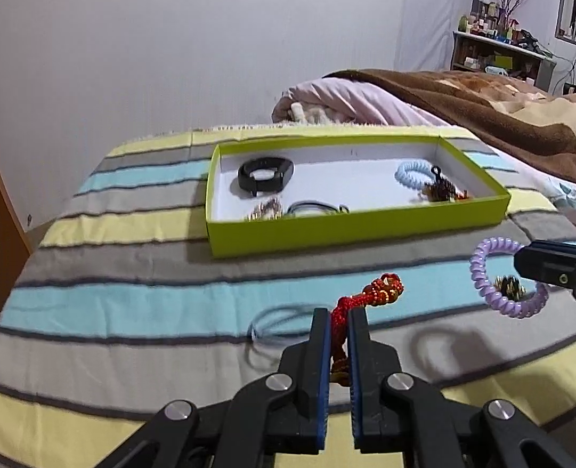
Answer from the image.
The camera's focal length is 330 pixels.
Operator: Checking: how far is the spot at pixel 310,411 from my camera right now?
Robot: 68 mm
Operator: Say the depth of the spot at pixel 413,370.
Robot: 171 mm
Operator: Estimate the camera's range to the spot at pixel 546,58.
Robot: 1429 mm
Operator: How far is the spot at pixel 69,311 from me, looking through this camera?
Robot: 207 mm
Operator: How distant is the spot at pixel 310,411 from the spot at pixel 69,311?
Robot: 224 mm
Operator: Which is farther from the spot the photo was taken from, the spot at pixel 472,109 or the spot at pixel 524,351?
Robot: the spot at pixel 472,109
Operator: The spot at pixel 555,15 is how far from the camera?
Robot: 1383 mm
